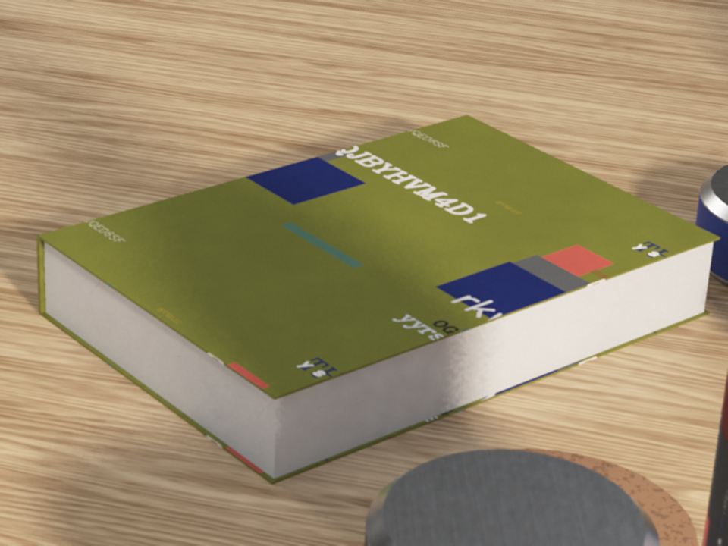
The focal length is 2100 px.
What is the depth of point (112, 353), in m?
0.809
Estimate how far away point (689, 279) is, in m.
0.855
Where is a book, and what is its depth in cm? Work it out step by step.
Pixel: (369, 289)
Endpoints: (116, 370), (672, 214)
Span in the image = √((672 - 116)² + (370 - 214)²) = 577 px
Actual span ≈ 24.0 cm
Depth = focal length · actual span / span in the image = 2100 · 24.0 / 577 = 87.3 cm
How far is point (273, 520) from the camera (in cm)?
71.9
